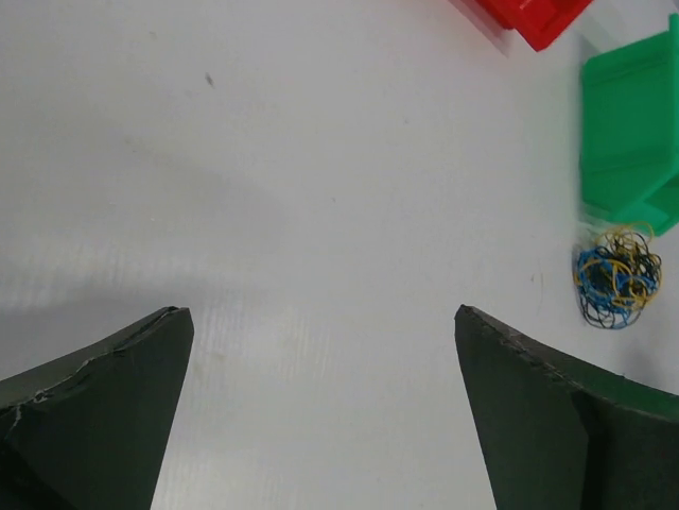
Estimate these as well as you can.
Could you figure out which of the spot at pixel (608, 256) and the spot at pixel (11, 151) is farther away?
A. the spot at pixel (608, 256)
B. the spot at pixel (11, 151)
A
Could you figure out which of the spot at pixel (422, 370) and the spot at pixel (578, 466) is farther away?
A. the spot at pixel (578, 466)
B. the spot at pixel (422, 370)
B
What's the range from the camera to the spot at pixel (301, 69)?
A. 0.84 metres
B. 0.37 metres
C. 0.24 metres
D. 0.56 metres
C
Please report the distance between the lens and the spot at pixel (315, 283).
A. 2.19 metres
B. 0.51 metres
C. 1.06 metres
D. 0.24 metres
D
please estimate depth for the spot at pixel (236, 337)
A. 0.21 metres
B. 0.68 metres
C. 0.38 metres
A
